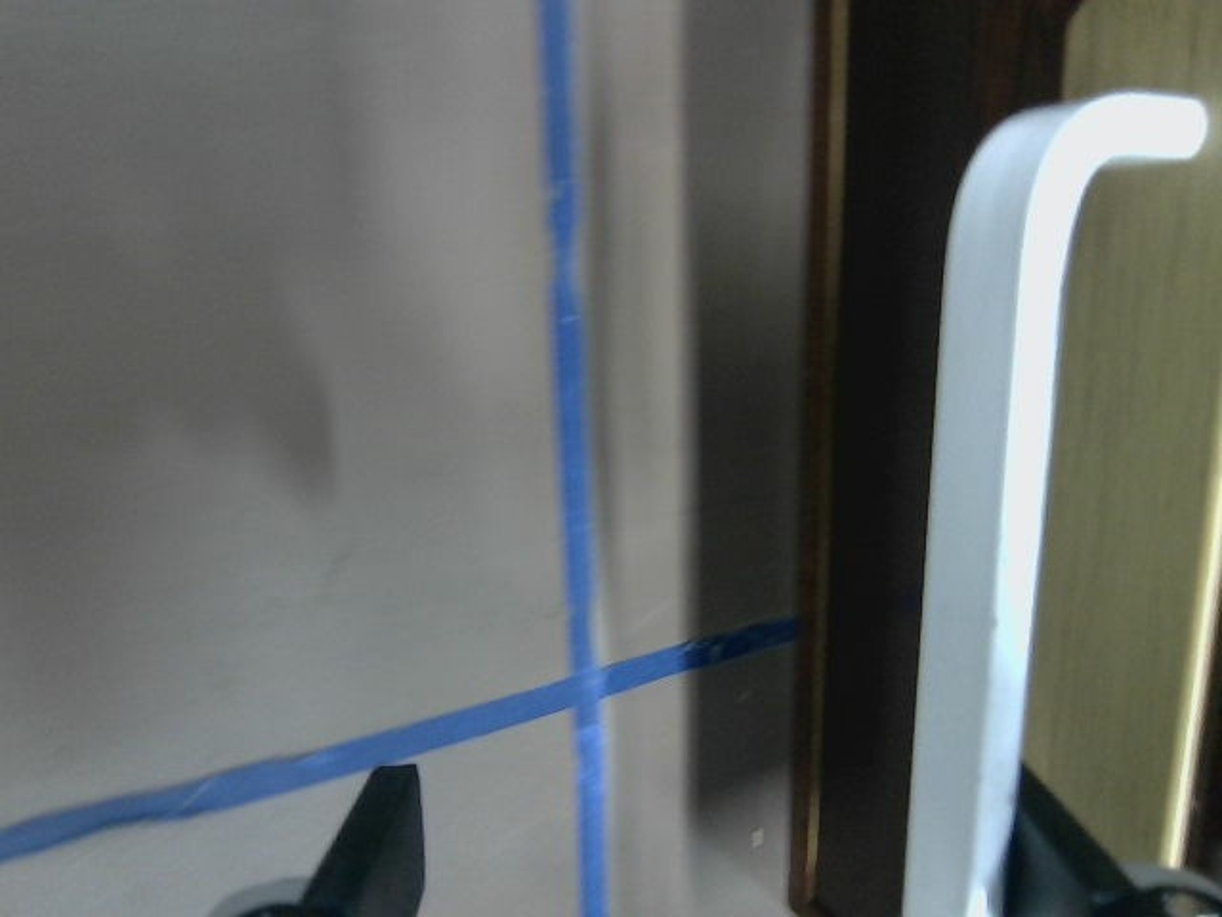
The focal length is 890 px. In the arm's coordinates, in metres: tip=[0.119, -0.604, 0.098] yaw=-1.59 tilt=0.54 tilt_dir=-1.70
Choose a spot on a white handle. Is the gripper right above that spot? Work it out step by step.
White handle: at (993, 476)
Going straight down, the gripper lands at: (468, 613)
Offset right in the image ~ 0.024 m
Offset up in the image ~ 0.059 m
Image right, in the arm's axes = (cos(yaw), sin(yaw)) = (cos(-1.59), sin(-1.59)) = (-0.019, -1.000)
Image up, in the arm's axes = (-sin(yaw), cos(yaw)) = (1.000, -0.019)
Move = offset right * image right + offset up * image up = 0.024 * (-0.019, -1.000) + 0.059 * (1.000, -0.019) = (0.059, -0.025) m
New position = tip + move = (0.119, -0.604) + (0.059, -0.025) = (0.178, -0.629) m
Length of the move = sqrt(0.059**2 + (-0.025)**2) = 0.064 m
Lined up (within 0.02 m)? 0.064 >= 0.02, so no
